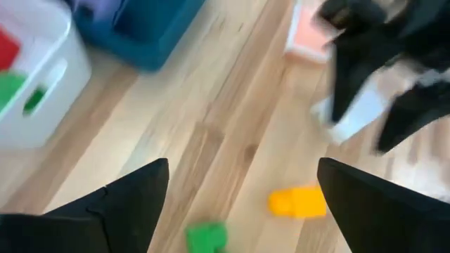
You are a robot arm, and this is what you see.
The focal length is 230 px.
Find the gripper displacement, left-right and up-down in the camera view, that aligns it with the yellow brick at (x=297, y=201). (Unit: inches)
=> Translate 3 in to the right and 4 in down.
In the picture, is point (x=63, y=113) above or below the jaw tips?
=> Point (x=63, y=113) appears above the jaw tips in the picture.
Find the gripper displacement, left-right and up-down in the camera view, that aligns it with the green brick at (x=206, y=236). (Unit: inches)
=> Translate 1 in to the left and 5 in down.
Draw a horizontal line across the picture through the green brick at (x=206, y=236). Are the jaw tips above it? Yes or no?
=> Yes.
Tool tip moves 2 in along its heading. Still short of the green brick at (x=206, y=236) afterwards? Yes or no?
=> Yes
